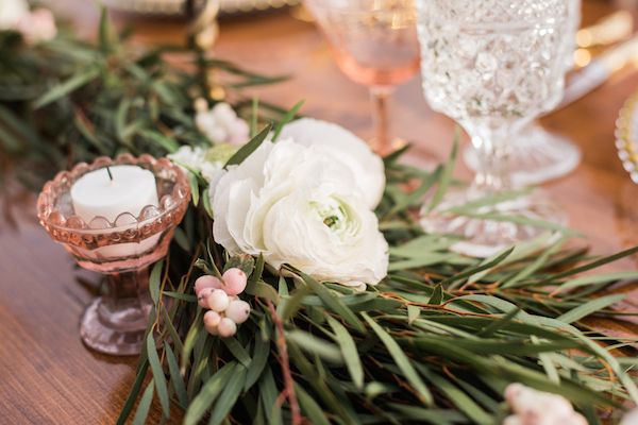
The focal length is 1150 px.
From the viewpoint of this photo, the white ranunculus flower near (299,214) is 478 millimetres away.
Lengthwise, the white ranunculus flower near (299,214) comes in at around 78 millimetres.
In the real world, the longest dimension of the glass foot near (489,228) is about 75 millimetres.
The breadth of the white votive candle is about 36 millimetres.
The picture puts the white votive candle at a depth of 495 millimetres.
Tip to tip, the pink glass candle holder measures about 88 millimetres.
